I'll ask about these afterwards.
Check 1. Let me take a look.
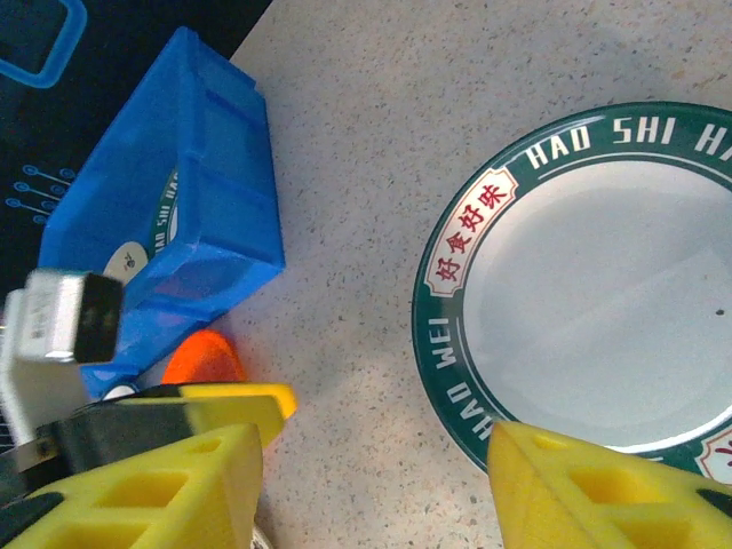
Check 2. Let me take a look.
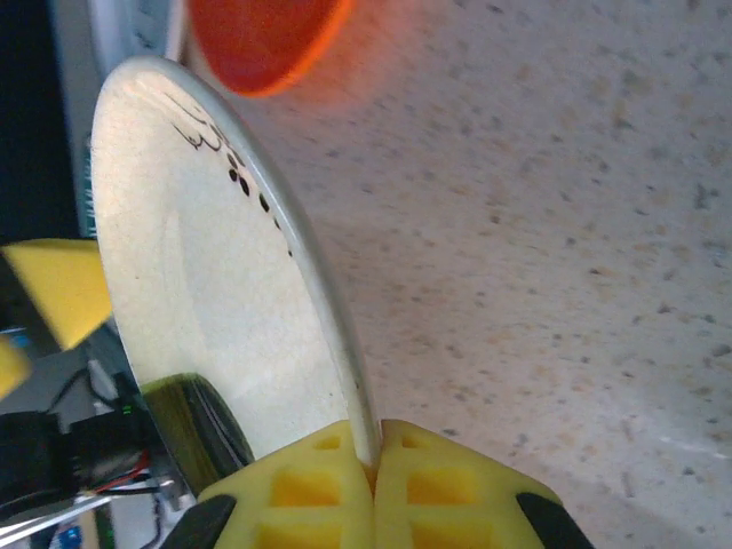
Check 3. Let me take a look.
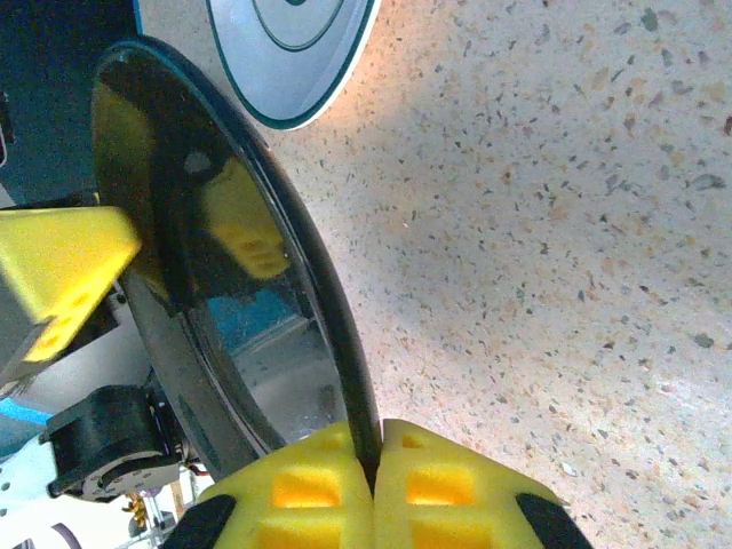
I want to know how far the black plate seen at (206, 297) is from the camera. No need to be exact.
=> By my estimate, the black plate seen at (206, 297) is 0.19 m from the camera.
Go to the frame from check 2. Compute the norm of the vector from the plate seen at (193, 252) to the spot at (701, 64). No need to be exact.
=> Straight-line distance, the plate seen at (193, 252) to the spot at (701, 64): 0.14 m.
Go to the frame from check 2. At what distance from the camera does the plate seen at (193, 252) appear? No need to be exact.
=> The camera sees the plate seen at (193, 252) at a depth of 0.15 m.
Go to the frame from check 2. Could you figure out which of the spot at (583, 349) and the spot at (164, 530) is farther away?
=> Of the spot at (583, 349) and the spot at (164, 530), the one sitting further away is the spot at (164, 530).
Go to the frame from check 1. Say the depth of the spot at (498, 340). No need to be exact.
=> In camera coordinates, the spot at (498, 340) has a depth of 0.23 m.
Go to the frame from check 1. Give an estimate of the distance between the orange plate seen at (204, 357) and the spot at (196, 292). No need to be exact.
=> The vector from the orange plate seen at (204, 357) to the spot at (196, 292) has a length of 0.08 m.
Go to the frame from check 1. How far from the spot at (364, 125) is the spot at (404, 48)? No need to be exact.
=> The segment joining the spot at (404, 48) and the spot at (364, 125) has a length of 0.06 m.
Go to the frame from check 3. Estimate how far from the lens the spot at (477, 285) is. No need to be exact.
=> The distance from the camera to the spot at (477, 285) comes out to 0.16 m.
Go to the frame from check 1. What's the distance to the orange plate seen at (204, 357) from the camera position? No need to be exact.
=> The orange plate seen at (204, 357) appears at a camera distance of 0.41 m.
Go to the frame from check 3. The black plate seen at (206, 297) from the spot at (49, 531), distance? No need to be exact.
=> Measured in 3D, the distance from the black plate seen at (206, 297) to the spot at (49, 531) is 0.32 m.
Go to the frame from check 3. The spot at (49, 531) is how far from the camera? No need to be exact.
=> The camera sees the spot at (49, 531) at a depth of 0.36 m.
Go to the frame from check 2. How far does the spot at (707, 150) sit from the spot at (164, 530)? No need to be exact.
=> distance from the spot at (164, 530) to the spot at (707, 150) is roughly 0.61 m
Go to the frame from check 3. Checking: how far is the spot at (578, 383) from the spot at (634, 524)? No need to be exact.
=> The real-world distance between the spot at (578, 383) and the spot at (634, 524) is approximately 0.04 m.
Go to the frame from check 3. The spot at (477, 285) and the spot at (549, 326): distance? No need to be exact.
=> As the crow flies, the spot at (477, 285) to the spot at (549, 326) is 0.03 m.
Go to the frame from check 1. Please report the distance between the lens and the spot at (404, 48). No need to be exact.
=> The distance from the camera to the spot at (404, 48) comes out to 0.34 m.
